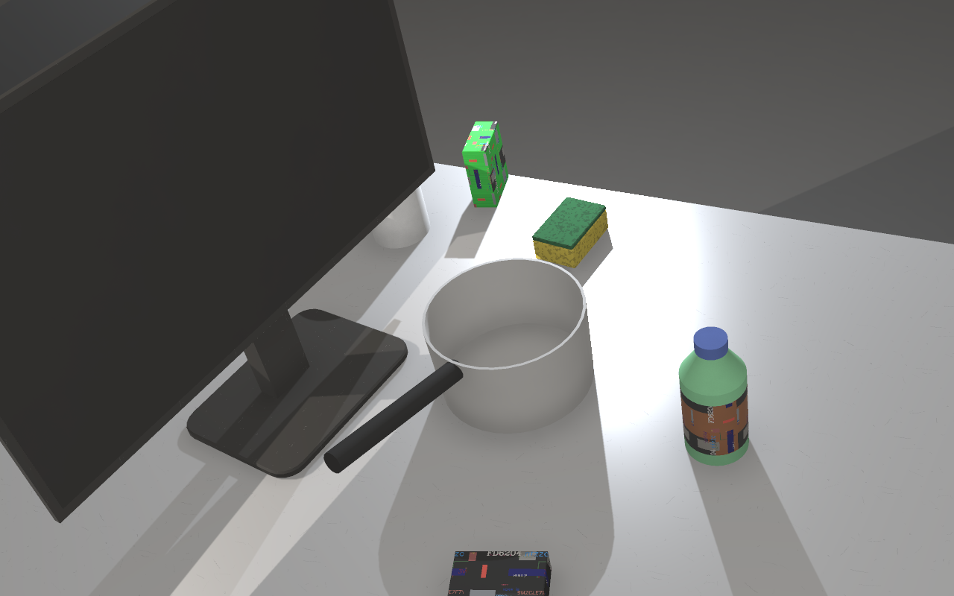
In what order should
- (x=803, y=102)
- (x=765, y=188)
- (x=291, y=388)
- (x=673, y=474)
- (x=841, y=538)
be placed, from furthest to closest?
1. (x=803, y=102)
2. (x=765, y=188)
3. (x=291, y=388)
4. (x=673, y=474)
5. (x=841, y=538)

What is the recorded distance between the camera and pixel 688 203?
1.345m

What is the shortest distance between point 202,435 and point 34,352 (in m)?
0.291

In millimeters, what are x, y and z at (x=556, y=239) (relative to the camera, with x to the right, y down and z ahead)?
(94, -69, 1282)

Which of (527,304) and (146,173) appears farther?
(527,304)

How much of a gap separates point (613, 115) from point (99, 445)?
74.88 inches

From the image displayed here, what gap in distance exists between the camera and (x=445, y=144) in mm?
2716

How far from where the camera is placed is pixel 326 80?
43.92 inches

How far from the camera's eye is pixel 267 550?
1.053m

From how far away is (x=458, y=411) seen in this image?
1.127 m

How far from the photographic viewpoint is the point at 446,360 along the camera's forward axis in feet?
3.510

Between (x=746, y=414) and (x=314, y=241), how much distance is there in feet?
1.584

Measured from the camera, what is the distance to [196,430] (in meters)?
1.184

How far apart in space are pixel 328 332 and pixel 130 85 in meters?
0.427

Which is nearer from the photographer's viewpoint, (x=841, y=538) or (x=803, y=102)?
(x=841, y=538)

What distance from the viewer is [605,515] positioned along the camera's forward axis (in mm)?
1012

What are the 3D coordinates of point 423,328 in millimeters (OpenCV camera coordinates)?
(-54, 32, 1112)
